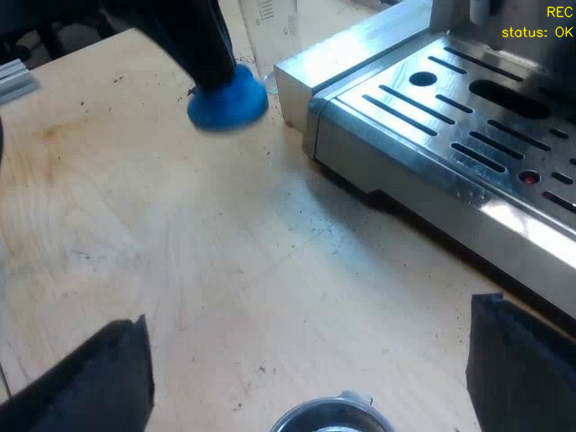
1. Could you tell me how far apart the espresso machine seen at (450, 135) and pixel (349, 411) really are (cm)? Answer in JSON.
{"result_cm": 17.6}
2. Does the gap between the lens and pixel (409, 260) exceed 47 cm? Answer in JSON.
{"result": false}
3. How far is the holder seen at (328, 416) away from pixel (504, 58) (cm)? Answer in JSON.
{"result_cm": 27.3}
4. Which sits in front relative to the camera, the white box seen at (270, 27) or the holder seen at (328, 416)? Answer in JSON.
{"result": "holder"}
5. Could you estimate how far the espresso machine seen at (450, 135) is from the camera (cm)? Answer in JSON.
{"result_cm": 33.2}
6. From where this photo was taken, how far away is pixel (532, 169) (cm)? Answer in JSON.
{"result_cm": 30.3}
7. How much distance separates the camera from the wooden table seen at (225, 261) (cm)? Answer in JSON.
{"result_cm": 36.3}
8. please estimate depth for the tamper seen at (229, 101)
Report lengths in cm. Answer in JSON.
{"result_cm": 31.5}
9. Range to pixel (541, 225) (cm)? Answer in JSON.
{"result_cm": 27.6}
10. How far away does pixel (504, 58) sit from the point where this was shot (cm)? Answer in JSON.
{"result_cm": 38.1}
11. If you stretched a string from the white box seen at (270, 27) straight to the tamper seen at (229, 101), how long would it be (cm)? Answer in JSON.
{"result_cm": 16.4}
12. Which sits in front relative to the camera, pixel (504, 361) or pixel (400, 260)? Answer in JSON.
{"result": "pixel (504, 361)"}
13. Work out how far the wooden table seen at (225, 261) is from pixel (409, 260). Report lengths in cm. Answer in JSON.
{"result_cm": 11.9}
